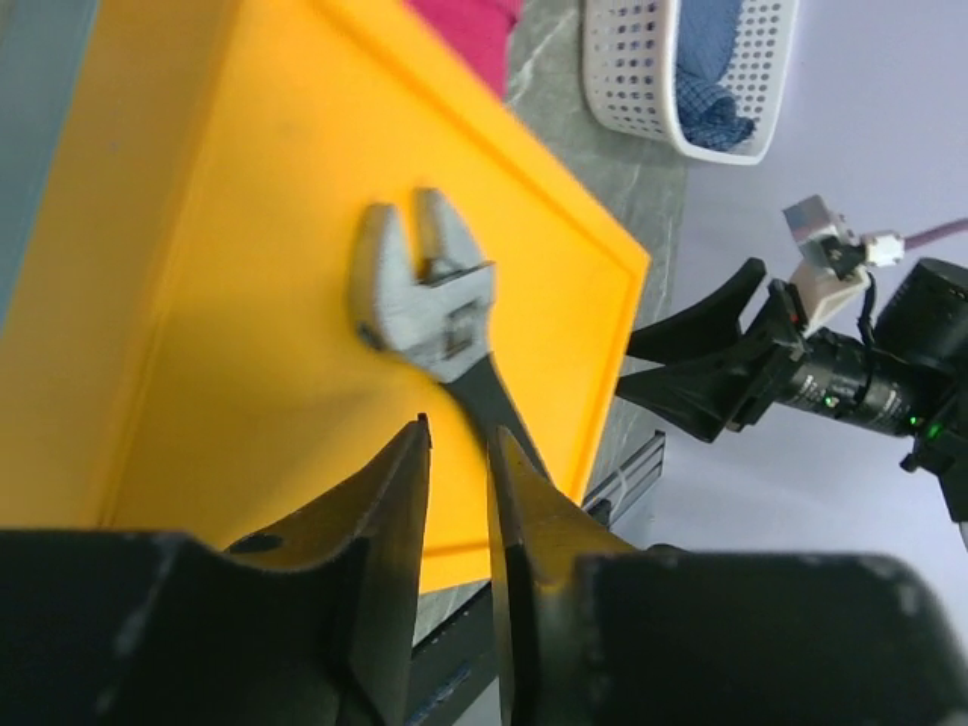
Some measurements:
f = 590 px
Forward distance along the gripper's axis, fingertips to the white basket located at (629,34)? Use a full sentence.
The along-axis distance from the fingertips to the white basket works out to 38.2 centimetres.

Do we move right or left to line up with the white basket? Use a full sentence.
To reach the white basket, the hand has to go right.

